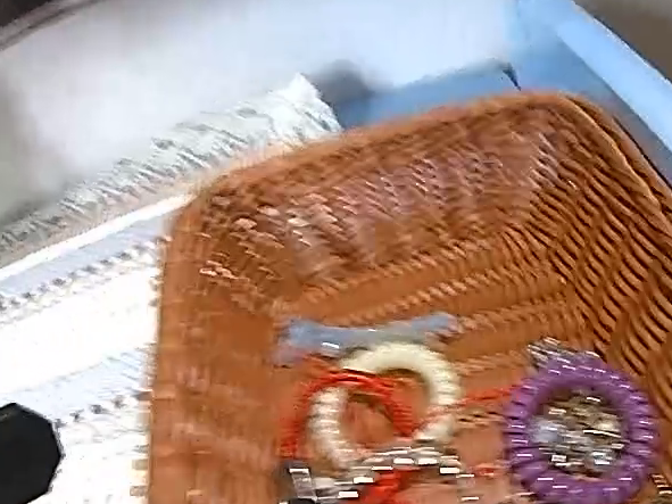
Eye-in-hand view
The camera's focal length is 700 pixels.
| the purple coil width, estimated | 0.053 m |
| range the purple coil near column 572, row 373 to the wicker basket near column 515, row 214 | 0.112 m |
